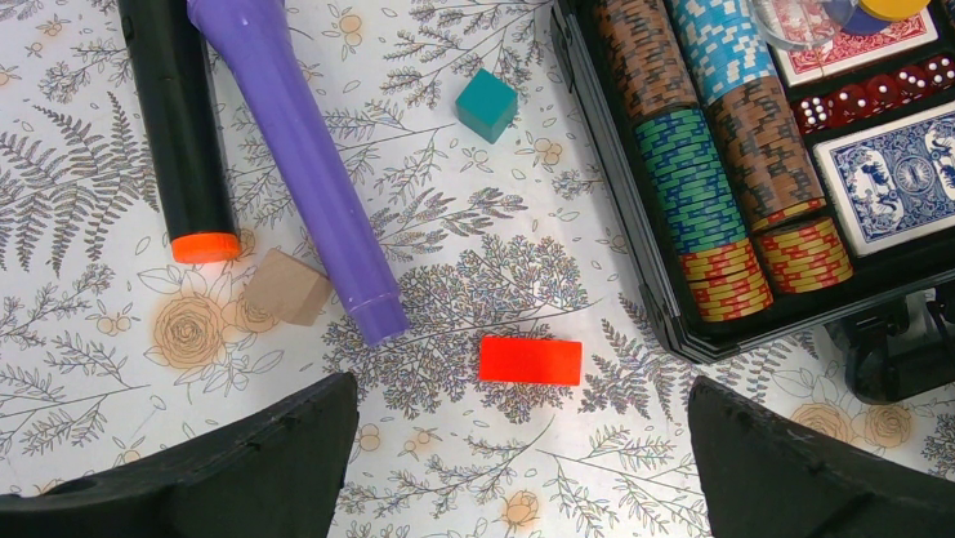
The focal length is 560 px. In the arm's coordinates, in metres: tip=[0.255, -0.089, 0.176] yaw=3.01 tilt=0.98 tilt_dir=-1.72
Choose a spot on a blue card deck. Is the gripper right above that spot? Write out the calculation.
Blue card deck: pixel (911, 179)
Spot straight below the gripper: (514, 380)
Offset right in the picture ≈ 0.215 m
Offset up in the picture ≈ 0.108 m
Picture right, in the arm's axes = (cos(yaw), sin(yaw)) = (cos(3.01), sin(3.01)) = (-0.991, 0.131)
Picture up, in the arm's axes = (-sin(yaw), cos(yaw)) = (-0.131, -0.991)
Move = offset right × picture right + offset up × picture up = 0.215 × (-0.991, 0.131) + 0.108 × (-0.131, -0.991) = (-0.227, -0.079) m
Target = tip + move = (0.255, -0.089) + (-0.227, -0.079) = (0.028, -0.168) m
Distance to move = √((-0.227)² + (-0.079)²) = 0.240 m
Lined up (within 0.02 m)? 0.240 ≥ 0.02, so no
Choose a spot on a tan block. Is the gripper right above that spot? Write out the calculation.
Tan block: pixel (289, 289)
Spot straight below the gripper: (514, 380)
Offset right in the picture ≈ -0.117 m
Offset up in the picture ≈ 0.046 m
Picture right, in the arm's axes = (cos(yaw), sin(yaw)) = (cos(3.01), sin(3.01)) = (-0.991, 0.131)
Picture up, in the arm's axes = (-sin(yaw), cos(yaw)) = (-0.131, -0.991)
Move = offset right × picture right + offset up × picture up = -0.117 × (-0.991, 0.131) + 0.046 × (-0.131, -0.991) = (0.110, -0.061) m
Target = tip + move = (0.255, -0.089) + (0.110, -0.061) = (0.365, -0.150) m
Distance to move = √(0.110² + (-0.061)²) = 0.126 m
Lined up (within 0.02 m)? 0.126 ≥ 0.02, so no
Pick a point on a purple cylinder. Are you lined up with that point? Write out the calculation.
Purple cylinder: pixel (240, 25)
Spot straight below the gripper: (514, 380)
Offset right in the picture ≈ -0.144 m
Offset up in the picture ≈ 0.182 m
Picture right, in the arm's axes = (cos(yaw), sin(yaw)) = (cos(3.01), sin(3.01)) = (-0.991, 0.131)
Picture up, in the arm's axes = (-sin(yaw), cos(yaw)) = (-0.131, -0.991)
Move = offset right × picture right + offset up × picture up = -0.144 × (-0.991, 0.131) + 0.182 × (-0.131, -0.991) = (0.119, -0.199) m
Target = tip + move = (0.255, -0.089) + (0.119, -0.199) = (0.374, -0.288) m
Distance to move = √(0.119² + (-0.199)²) = 0.232 m
Lined up (within 0.02 m)? 0.232 ≥ 0.02, so no
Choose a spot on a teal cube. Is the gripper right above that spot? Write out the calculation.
Teal cube: pixel (487, 103)
Spot straight below the gripper: (514, 380)
Offset right in the picture ≈ -0.016 m
Offset up in the picture ≈ 0.149 m
Picture right, in the arm's axes = (cos(yaw), sin(yaw)) = (cos(3.01), sin(3.01)) = (-0.991, 0.131)
Picture up, in the arm's axes = (-sin(yaw), cos(yaw)) = (-0.131, -0.991)
Move = offset right × picture right + offset up × picture up = -0.016 × (-0.991, 0.131) + 0.149 × (-0.131, -0.991) = (-0.004, -0.150) m
Target = tip + move = (0.255, -0.089) + (-0.004, -0.150) = (0.251, -0.239) m
Distance to move = √((-0.004)² + (-0.150)²) = 0.150 m
Lined up (within 0.02 m)? 0.150 ≥ 0.02, so no
